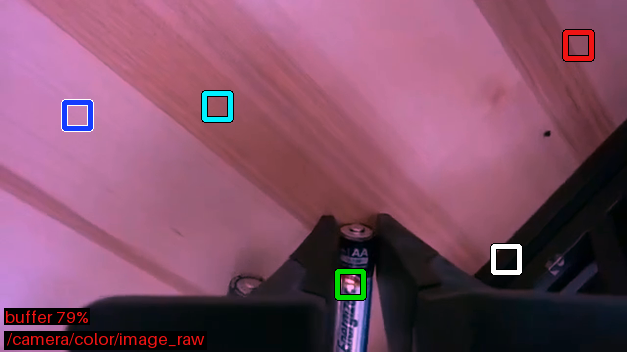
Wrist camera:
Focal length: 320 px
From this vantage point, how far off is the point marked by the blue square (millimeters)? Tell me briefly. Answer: Roughly 84 millimeters.
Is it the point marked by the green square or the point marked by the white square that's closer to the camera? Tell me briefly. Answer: The nearer one is the point marked by the green square.
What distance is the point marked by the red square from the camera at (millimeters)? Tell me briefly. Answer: 99 millimeters or so.
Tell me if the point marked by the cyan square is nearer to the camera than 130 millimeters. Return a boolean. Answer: true
